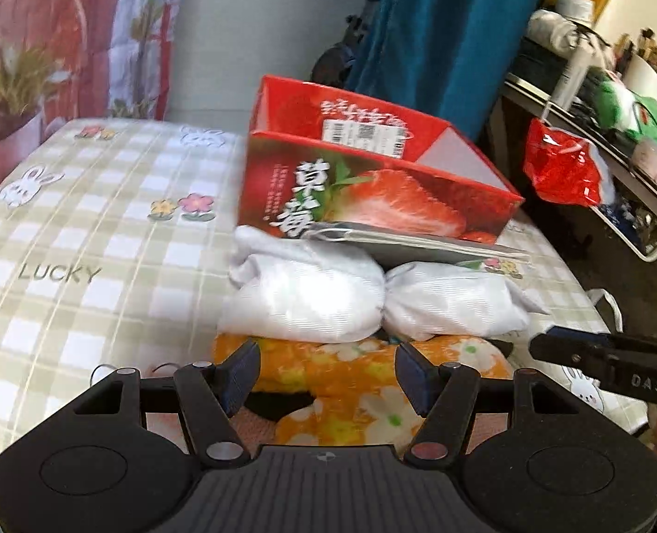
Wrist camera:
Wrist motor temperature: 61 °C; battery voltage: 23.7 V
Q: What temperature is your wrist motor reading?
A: My wrist motor is reading 61 °C.
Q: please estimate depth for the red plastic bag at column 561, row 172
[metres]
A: 0.468
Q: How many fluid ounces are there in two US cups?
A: 16 fluid ounces
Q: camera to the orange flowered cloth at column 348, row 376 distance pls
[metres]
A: 0.223
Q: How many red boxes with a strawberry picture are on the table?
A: One
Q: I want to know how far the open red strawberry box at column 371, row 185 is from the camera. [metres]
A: 0.321
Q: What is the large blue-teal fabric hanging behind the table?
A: A curtain
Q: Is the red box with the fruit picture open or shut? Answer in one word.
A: Open
